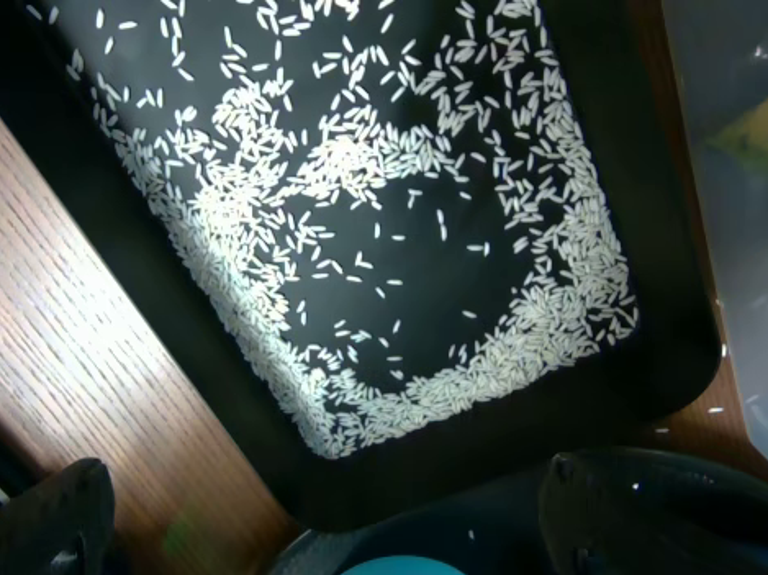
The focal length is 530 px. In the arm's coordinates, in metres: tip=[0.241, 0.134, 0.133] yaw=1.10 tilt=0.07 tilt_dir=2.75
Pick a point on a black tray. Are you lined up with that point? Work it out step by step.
Black tray: at (639, 382)
Where the gripper would land: (330, 252)
Error right in the picture ≈ 0.131 m
Error up in the picture ≈ -0.051 m
Picture right, in the arm's axes = (cos(yaw), sin(yaw)) = (cos(1.10), sin(1.10)) = (0.454, 0.891)
Picture up, in the arm's axes = (-sin(yaw), cos(yaw)) = (-0.891, 0.454)
Move = error right × picture right + error up × picture up = 0.131 × (0.454, 0.891) + (-0.051) × (-0.891, 0.454) = (0.105, 0.094) m
New position = tip + move = (0.241, 0.134) + (0.105, 0.094) = (0.346, 0.228) m
Distance to move = √(0.105² + 0.094²) = 0.141 m
Lined up (within 0.02 m)? 0.141 ≥ 0.02, so no
